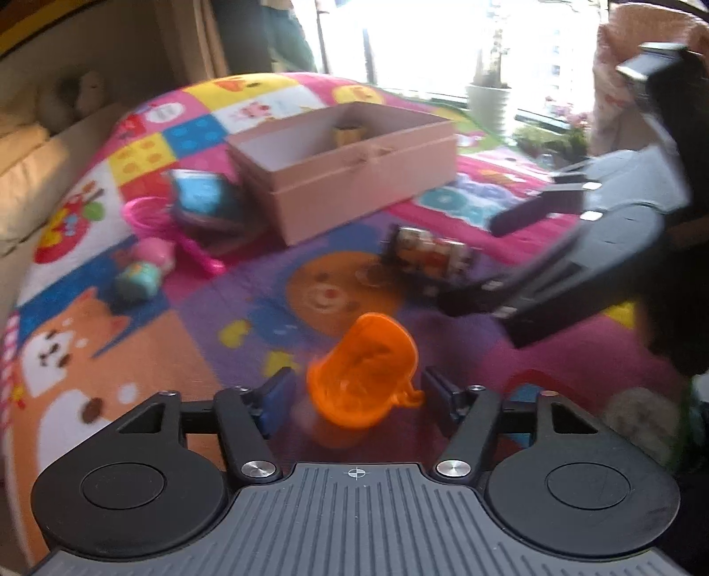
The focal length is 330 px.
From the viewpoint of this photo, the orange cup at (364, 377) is 14 centimetres away.
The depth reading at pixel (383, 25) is 211 centimetres.
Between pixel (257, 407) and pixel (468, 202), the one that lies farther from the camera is pixel (468, 202).
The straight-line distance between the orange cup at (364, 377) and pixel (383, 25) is 303 centimetres.
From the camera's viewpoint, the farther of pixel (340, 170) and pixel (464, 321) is pixel (340, 170).
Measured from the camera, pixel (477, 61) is 143 centimetres away.
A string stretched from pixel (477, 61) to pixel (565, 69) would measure 51 centimetres.
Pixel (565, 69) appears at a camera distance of 123 centimetres.
